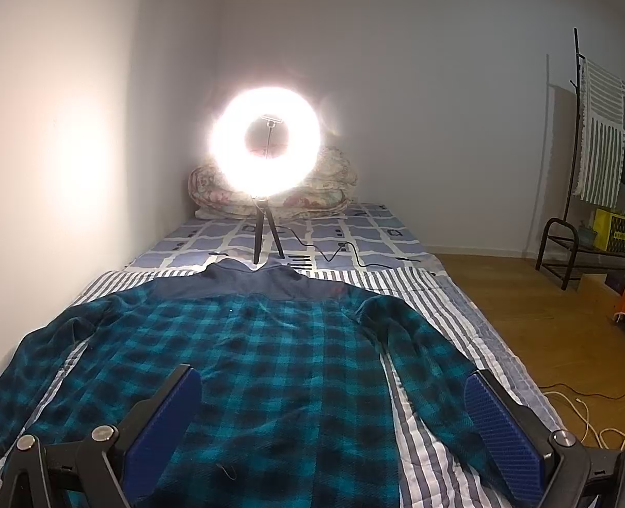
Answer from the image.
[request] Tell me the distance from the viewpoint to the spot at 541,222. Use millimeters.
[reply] 2004 mm
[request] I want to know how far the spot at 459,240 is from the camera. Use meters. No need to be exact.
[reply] 2.03 m
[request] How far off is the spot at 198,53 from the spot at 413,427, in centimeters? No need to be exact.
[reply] 196 cm
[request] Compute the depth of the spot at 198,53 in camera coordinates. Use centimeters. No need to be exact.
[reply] 148 cm
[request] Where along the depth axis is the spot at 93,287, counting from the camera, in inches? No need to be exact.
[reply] 29 in
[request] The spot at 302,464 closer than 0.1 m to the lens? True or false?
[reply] False
